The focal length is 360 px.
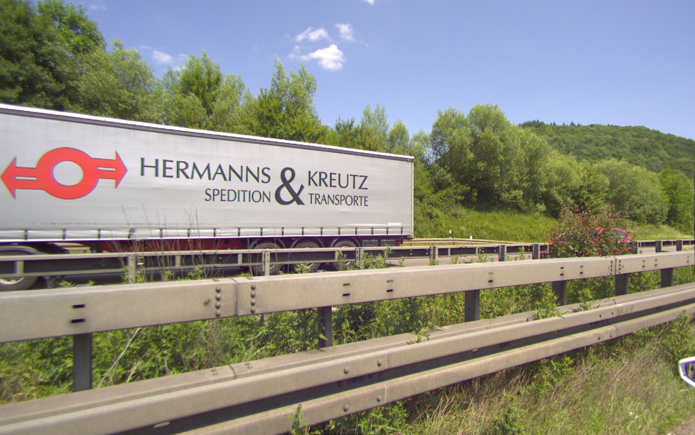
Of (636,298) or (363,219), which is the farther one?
(363,219)

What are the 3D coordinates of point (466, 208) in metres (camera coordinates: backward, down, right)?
(-35.84, -1.10, 11.64)

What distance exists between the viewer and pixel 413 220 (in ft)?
44.3

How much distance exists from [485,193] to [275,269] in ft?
131

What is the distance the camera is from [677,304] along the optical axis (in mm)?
4301

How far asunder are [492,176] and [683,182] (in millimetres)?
52269

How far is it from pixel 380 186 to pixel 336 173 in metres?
1.87

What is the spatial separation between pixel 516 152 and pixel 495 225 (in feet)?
31.7

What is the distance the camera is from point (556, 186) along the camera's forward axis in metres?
42.9

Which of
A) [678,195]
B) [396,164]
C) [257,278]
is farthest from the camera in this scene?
[678,195]

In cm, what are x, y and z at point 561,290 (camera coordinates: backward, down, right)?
(-412, 79, 245)

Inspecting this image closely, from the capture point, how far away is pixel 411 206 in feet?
44.1

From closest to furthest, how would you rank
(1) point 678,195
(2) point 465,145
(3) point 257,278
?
(3) point 257,278, (2) point 465,145, (1) point 678,195

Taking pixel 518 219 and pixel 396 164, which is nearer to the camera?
pixel 396 164

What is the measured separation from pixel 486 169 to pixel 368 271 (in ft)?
113

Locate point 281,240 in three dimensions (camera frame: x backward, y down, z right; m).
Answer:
(-11.47, 0.62, -2.22)

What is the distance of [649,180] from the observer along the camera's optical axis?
61.4 meters

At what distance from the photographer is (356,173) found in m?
12.3

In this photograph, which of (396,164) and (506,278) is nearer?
(506,278)

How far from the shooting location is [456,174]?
3654 centimetres

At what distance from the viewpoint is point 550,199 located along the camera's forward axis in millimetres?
46182

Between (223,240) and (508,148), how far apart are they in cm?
3390

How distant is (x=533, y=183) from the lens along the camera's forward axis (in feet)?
134
